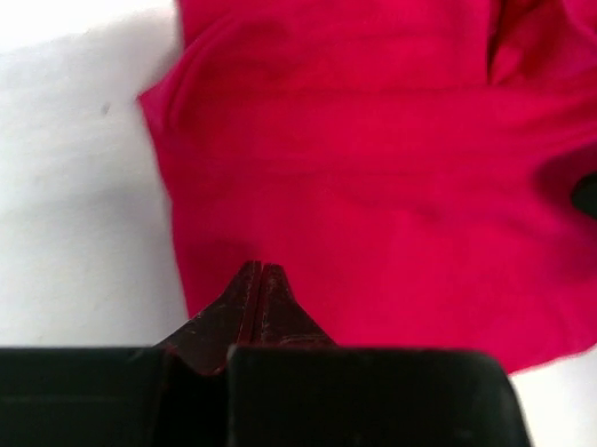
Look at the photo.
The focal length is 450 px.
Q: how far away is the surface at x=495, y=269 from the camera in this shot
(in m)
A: 0.211
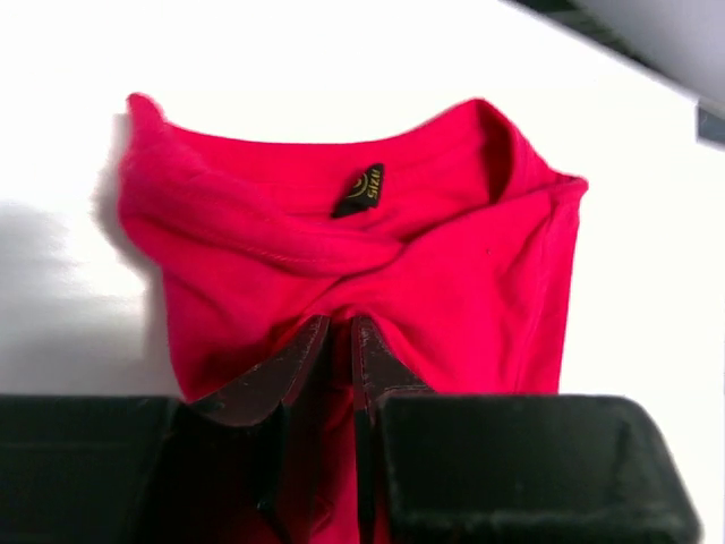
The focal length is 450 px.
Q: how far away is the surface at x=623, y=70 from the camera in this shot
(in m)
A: 0.289
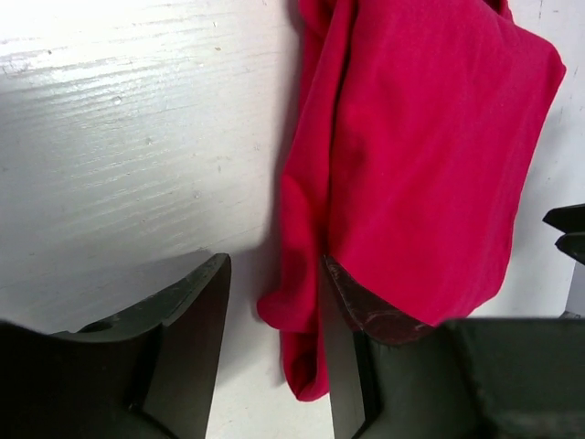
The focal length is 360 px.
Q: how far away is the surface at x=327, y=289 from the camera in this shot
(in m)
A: 0.121
